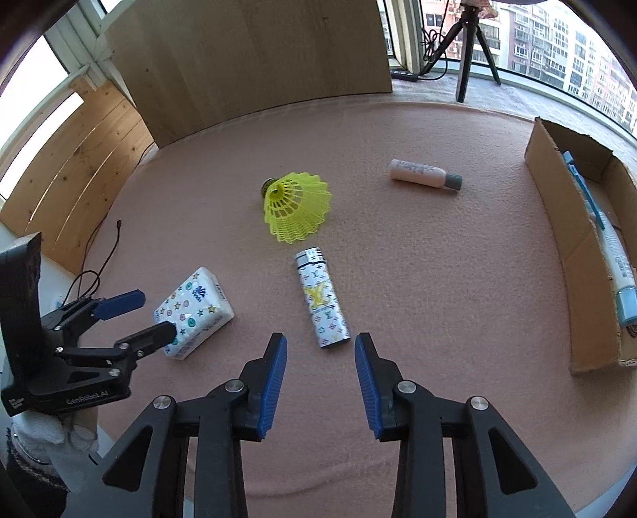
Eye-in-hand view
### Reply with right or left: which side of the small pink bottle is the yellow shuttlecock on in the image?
Left.

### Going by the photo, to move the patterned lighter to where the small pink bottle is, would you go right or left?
Right.

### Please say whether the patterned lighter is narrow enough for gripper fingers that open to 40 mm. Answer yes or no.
Yes.

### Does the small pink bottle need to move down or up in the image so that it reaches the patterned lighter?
Down.

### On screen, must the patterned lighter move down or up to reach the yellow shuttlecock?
Up.

